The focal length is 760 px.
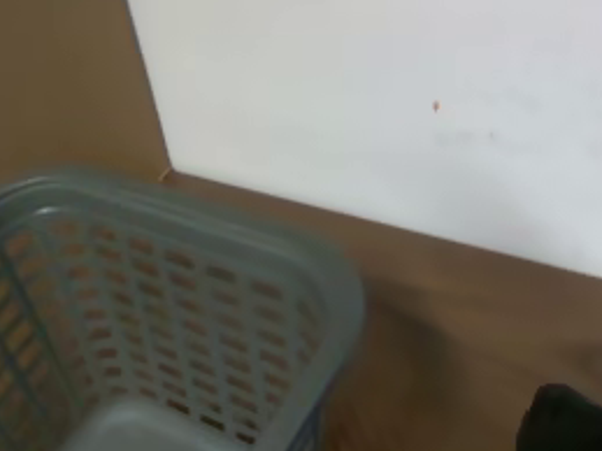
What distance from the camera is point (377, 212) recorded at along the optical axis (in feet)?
2.853

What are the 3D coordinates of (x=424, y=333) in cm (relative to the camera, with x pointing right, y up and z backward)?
(11.5, -10.2, -76.0)

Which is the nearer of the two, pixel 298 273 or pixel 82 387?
pixel 298 273

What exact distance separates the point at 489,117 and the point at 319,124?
182 millimetres

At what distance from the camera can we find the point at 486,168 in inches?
30.04

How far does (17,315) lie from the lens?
0.569m

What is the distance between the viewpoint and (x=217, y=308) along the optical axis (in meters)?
0.537

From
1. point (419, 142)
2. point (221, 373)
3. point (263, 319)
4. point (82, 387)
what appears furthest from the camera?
point (419, 142)

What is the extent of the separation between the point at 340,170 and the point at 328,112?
0.255 ft

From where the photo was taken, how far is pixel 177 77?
866 millimetres

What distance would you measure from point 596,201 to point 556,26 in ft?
0.599

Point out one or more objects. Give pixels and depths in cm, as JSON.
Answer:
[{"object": "gray plastic basket", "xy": [152, 212], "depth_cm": 51.1}]

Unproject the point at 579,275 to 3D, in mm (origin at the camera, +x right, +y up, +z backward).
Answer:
(271, -47, -794)

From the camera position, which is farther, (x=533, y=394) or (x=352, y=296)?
(x=533, y=394)

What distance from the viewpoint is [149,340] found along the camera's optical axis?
615 millimetres

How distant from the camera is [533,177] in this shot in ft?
2.444

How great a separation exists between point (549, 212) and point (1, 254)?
51.2 cm

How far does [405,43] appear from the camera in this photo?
703 millimetres
